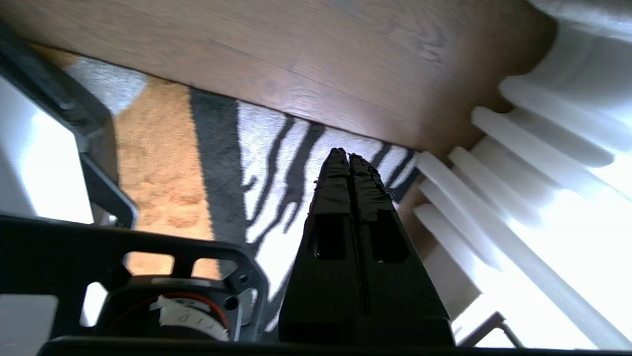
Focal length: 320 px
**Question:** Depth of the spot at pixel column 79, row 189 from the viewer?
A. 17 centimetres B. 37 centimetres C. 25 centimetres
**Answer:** B. 37 centimetres

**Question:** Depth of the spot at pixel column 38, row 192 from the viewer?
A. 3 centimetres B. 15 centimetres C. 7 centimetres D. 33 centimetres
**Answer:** D. 33 centimetres

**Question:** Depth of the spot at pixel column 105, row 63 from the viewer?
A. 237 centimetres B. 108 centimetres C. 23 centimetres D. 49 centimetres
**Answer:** D. 49 centimetres

